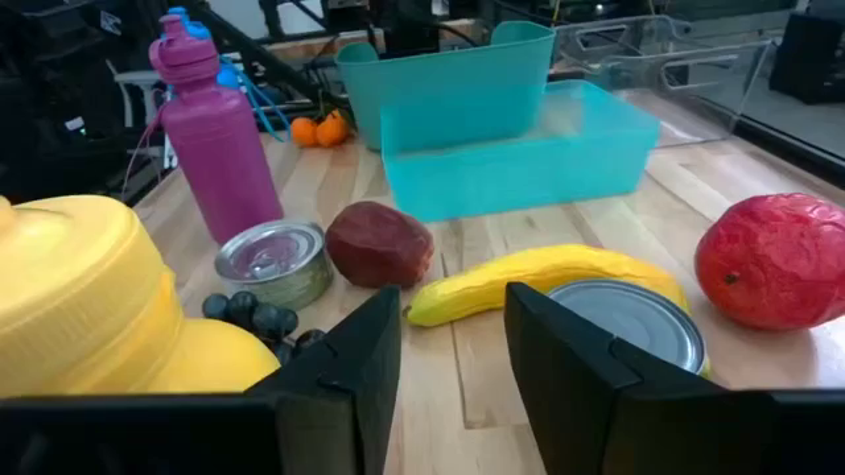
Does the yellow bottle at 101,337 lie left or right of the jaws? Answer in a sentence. Horizontally, the yellow bottle at 101,337 is offset from the gripper to the left.
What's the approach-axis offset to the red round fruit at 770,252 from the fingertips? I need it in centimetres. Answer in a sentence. For the fingertips to be even with the red round fruit at 770,252, the arm must advance 11.0 centimetres.
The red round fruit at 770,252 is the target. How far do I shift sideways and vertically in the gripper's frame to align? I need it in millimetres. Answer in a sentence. It's 173 millimetres to the right and 31 millimetres down in the gripper's frame.
